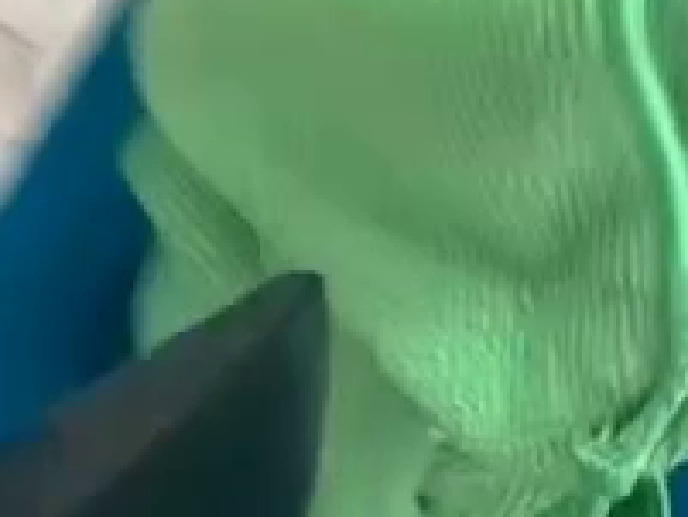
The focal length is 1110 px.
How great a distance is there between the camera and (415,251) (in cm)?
17.1

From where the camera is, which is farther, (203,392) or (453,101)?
(453,101)

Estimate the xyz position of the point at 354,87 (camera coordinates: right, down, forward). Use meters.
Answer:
(0.002, -0.026, 0.168)

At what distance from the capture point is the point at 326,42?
16.8 centimetres

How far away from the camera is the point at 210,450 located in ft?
0.272

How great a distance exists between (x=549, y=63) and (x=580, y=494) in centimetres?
7.1

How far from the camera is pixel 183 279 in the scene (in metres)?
0.211

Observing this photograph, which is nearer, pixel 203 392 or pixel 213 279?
pixel 203 392

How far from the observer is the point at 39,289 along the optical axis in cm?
22.0

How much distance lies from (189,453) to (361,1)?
0.321 feet

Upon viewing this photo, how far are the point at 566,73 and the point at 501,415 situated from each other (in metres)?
0.053

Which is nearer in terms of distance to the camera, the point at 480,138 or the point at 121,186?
the point at 480,138

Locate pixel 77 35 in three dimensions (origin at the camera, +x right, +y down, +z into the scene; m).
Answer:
(-0.060, -0.052, 0.268)

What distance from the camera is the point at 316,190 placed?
0.177m

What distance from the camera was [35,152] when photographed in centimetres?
20.2

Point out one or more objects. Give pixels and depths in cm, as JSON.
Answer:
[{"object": "green towel", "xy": [569, 162], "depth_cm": 15.5}]

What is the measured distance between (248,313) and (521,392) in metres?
0.080

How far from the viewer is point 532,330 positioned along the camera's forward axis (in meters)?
0.166
